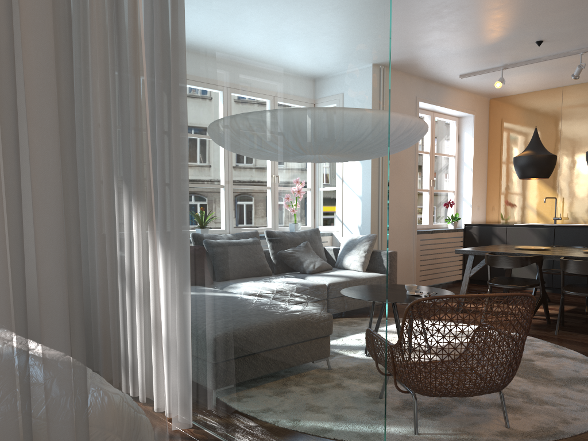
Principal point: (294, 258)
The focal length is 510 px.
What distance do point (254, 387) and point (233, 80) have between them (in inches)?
52.5

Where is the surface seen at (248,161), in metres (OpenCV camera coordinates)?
(-0.19, -0.41, 2.14)

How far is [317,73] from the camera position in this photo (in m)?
1.82

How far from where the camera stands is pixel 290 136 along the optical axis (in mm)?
1945

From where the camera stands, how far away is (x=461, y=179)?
7733mm

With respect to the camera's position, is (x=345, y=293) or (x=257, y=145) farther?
(x=257, y=145)

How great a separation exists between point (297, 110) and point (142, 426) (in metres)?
1.26

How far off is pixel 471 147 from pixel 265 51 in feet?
20.6

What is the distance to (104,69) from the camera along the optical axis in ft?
3.23

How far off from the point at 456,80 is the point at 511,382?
475 centimetres

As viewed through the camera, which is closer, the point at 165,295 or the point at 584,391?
the point at 165,295

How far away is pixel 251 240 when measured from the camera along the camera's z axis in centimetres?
217

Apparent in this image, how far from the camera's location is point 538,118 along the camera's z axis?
288 inches

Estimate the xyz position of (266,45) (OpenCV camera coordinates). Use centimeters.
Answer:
(-11, -85, 201)

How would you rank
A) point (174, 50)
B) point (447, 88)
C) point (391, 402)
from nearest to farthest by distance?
point (174, 50)
point (391, 402)
point (447, 88)

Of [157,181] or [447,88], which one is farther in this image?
[447,88]

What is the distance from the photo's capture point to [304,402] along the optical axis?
1990mm

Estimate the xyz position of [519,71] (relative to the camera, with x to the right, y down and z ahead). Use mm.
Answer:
(2780, -2309, 6262)

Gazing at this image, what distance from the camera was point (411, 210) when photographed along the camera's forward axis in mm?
6624

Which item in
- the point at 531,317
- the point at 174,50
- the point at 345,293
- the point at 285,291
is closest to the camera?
the point at 345,293

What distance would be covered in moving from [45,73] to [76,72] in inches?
4.6

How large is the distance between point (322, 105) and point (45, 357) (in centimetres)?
127

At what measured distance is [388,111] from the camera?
160cm
